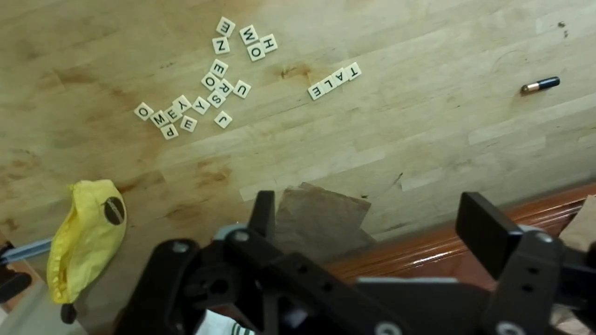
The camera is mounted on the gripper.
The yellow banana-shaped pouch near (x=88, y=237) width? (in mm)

94 mm

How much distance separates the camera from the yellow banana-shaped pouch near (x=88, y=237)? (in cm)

47.6 cm

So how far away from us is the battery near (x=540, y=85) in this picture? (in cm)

49.8 cm

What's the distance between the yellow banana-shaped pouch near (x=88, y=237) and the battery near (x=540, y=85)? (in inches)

26.8 in

